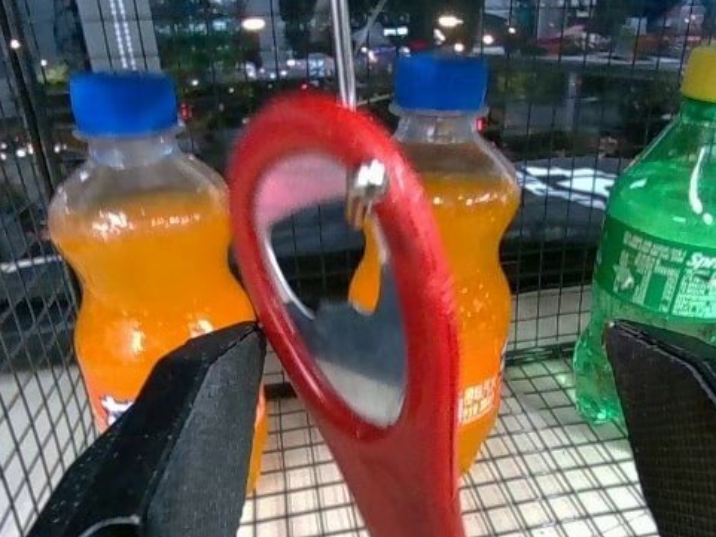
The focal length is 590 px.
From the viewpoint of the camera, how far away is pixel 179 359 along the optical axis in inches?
3.22

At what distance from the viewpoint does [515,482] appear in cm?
24.5

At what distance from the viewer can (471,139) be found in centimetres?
20.1

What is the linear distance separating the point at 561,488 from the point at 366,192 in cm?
22.0

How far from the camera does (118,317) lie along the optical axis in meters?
0.197

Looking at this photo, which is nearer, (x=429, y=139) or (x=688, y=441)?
(x=688, y=441)

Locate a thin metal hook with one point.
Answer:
[341, 30]

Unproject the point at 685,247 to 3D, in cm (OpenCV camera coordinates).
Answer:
(12.1, -0.8, 21.2)

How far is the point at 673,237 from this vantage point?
214 mm

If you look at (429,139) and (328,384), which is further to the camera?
(429,139)

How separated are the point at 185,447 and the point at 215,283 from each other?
13.6 centimetres

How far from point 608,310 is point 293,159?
0.211 meters

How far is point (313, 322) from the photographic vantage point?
91mm

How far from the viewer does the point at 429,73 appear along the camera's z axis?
7.34 inches

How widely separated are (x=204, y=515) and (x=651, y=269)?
8.09 inches

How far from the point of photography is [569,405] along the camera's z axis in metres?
0.289

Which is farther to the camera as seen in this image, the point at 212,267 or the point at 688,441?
the point at 212,267

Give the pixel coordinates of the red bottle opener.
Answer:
[371,388]

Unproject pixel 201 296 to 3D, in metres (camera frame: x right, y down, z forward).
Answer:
(-0.051, 0.010, 0.197)
